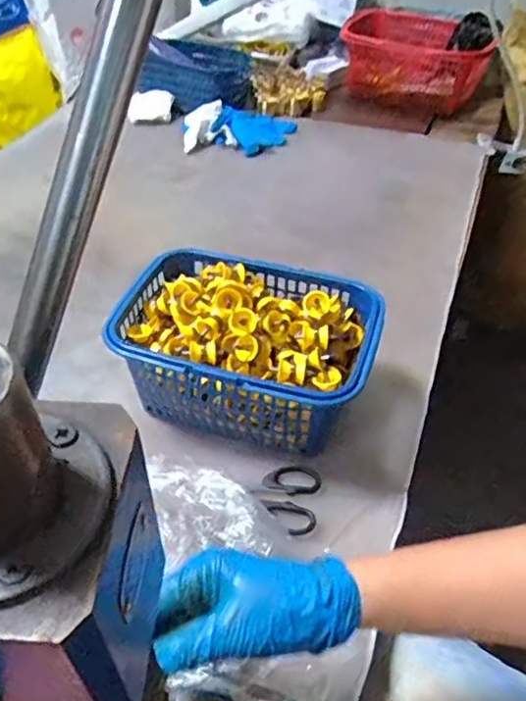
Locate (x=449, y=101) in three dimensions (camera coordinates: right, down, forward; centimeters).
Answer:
(34.8, -46.3, 120.9)

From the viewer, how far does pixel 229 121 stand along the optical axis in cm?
107.2

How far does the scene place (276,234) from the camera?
854 millimetres

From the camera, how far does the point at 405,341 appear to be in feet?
2.44

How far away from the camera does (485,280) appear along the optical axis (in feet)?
5.03

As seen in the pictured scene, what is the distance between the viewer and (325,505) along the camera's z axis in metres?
0.55

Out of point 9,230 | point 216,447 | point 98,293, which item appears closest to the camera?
point 216,447

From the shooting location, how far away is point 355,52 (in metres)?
1.22

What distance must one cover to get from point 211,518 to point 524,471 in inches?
41.83

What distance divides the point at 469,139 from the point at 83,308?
0.81 metres

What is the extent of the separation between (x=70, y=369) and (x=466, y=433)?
985mm

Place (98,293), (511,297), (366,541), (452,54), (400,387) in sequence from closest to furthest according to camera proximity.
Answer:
(366,541)
(400,387)
(98,293)
(452,54)
(511,297)

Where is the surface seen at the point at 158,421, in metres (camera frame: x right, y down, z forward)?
(-0.107, 0.073, 0.620)

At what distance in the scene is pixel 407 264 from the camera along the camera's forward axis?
83.0 centimetres

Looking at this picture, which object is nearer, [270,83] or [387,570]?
[387,570]

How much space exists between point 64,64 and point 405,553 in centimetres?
138.3

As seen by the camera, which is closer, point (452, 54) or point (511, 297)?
point (452, 54)

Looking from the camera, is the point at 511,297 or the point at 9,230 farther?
the point at 511,297

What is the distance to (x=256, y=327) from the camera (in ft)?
1.89

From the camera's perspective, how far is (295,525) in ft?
1.76

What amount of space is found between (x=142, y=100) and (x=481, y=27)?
0.67 meters

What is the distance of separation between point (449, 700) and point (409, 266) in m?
0.53

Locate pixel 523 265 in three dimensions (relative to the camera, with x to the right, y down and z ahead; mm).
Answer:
(617, -199, 1512)
